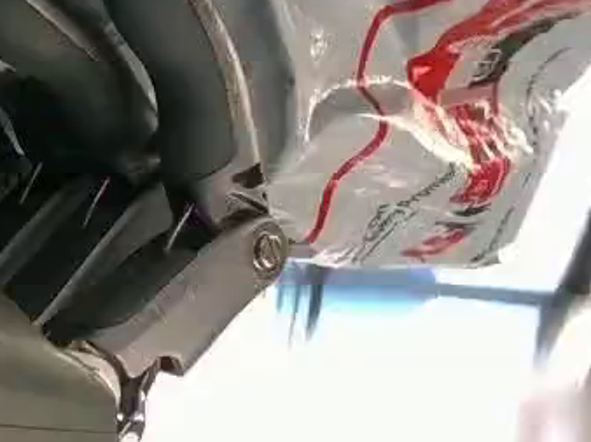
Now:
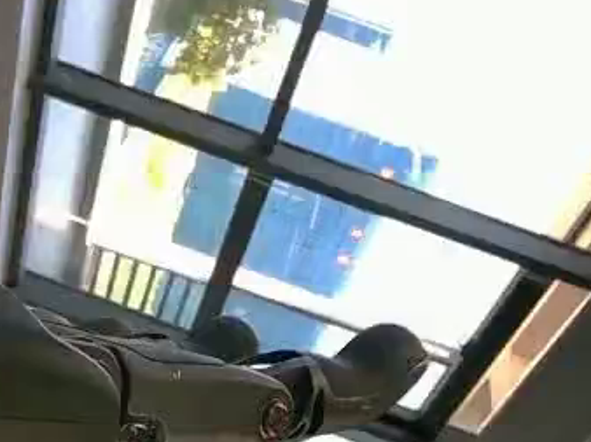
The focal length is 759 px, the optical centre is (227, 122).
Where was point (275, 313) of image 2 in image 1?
hidden
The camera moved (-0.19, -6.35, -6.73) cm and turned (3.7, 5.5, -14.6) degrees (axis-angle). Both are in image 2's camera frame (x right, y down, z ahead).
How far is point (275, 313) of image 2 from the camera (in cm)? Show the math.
In image 1: hidden, so can't triangulate
Depth by eye ≈ 382.8 cm
